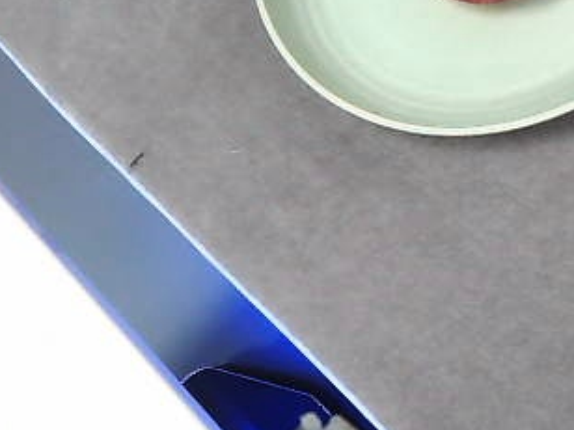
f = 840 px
- camera-to-pixel (x=373, y=289) distance: 354 mm.
- 3D dist pixel (x=435, y=319) to pixel (x=453, y=367): 22 mm.
- measured distance pixel (x=403, y=25) to pixel (x=163, y=12): 122 mm.
- pixel (x=373, y=289)–pixel (x=8, y=235) distance: 180 mm.
- pixel (x=435, y=319) observed depth: 343 mm.
